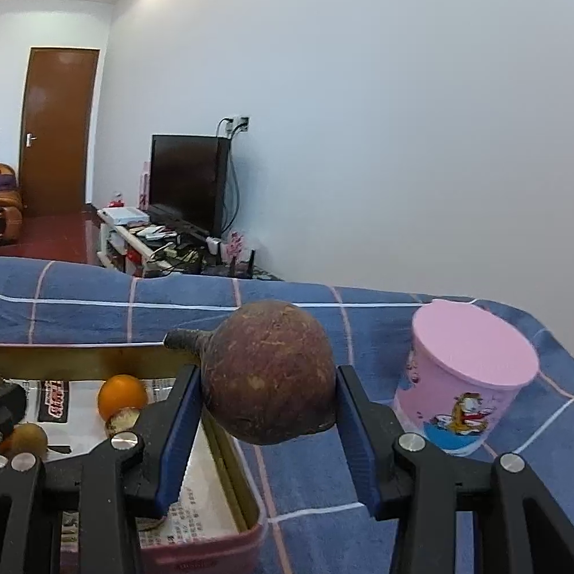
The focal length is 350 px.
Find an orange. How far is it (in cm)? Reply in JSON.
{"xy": [122, 390], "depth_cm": 20.1}
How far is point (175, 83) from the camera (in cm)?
199.7
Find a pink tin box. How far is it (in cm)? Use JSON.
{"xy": [227, 496], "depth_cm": 16.9}
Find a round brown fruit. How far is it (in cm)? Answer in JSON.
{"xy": [268, 359], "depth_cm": 9.7}
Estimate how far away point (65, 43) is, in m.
2.955
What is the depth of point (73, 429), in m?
0.193
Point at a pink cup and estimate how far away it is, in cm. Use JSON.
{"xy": [468, 362], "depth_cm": 18.9}
